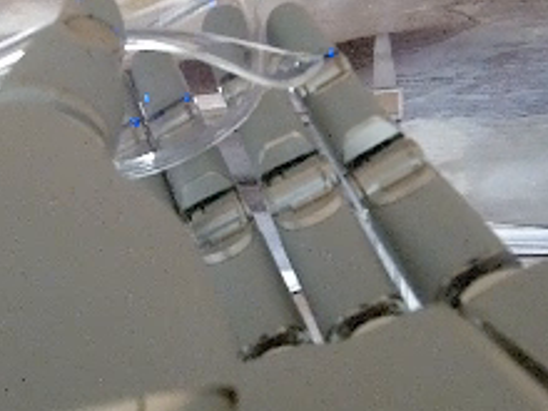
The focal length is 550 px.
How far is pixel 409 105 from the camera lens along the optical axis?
20.33 inches

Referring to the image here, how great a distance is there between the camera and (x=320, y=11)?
0.539m

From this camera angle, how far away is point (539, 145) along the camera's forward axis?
1.642ft

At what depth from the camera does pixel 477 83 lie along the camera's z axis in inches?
20.02

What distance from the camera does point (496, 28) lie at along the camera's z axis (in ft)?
1.671

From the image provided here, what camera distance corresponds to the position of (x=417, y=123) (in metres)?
0.516

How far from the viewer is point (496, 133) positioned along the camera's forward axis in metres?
0.506
